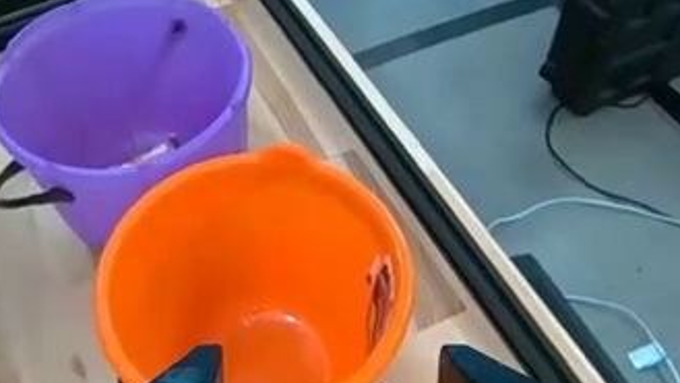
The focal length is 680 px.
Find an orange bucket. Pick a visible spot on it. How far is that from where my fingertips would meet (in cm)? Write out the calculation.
Where the fingertips would meet: at (349, 381), depth: about 10.9 cm
Orange bucket: at (257, 253), depth: about 43.8 cm
Ahead = object depth - fingertip depth = 43.8 - 10.9 = 32.9 cm
Right of the fingertips: about -2.8 cm
Down from the fingertips: about -2.7 cm
Distance = sqrt(ahead^2 + right^2 + down^2) = sqrt(32.9^2 + (-2.8)^2 + (-2.7)^2) = 33.1 cm
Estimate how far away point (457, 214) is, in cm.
52.5
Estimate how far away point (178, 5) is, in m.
0.488
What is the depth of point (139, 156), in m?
0.572
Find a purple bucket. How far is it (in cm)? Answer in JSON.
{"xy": [118, 77], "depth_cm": 53.5}
